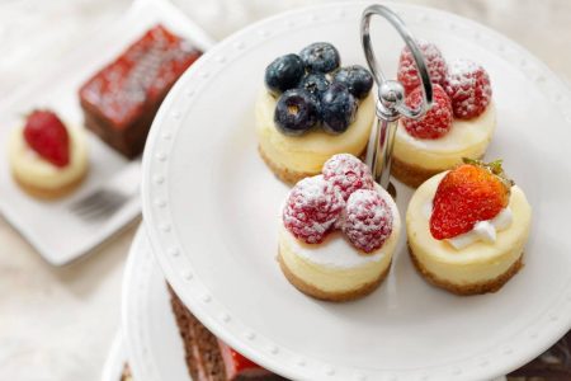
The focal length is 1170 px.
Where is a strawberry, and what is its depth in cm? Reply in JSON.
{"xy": [468, 197], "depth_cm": 45.6}
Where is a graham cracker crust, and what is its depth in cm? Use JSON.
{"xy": [468, 287], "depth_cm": 47.1}
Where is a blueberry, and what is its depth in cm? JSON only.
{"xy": [338, 108], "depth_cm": 47.3}
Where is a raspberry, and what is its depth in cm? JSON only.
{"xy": [312, 208], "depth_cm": 44.6}
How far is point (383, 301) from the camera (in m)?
0.473
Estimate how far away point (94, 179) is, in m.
0.714
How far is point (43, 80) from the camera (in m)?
0.747
